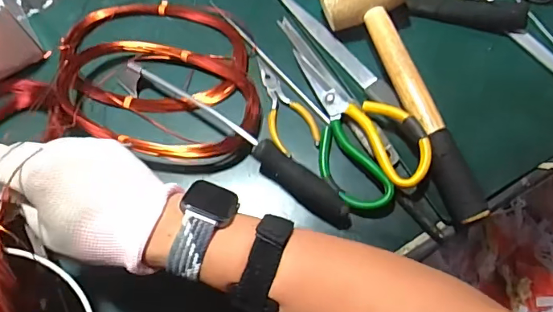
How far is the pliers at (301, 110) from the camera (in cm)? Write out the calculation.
Edge pixels: (256, 58), (319, 142)
Physical span across the view ≈ 11.0 cm
Span in pixels = sqrt((319 - 256)^2 + (142 - 58)^2) = 105 px
Focal length ≈ 450 px
Depth = focal length * physical span / span in pixels = 450 * 11.0 / 105 = 47.1 cm
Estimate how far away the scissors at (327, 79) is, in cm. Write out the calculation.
Edge pixels: (277, 20), (410, 177)
Physical span across the view ≈ 20.6 cm
Span in pixels = sqrt((410 - 277)^2 + (177 - 20)^2) = 206 px
Depth = focal length * physical span / span in pixels = 450 * 20.6 / 206 = 45.0 cm
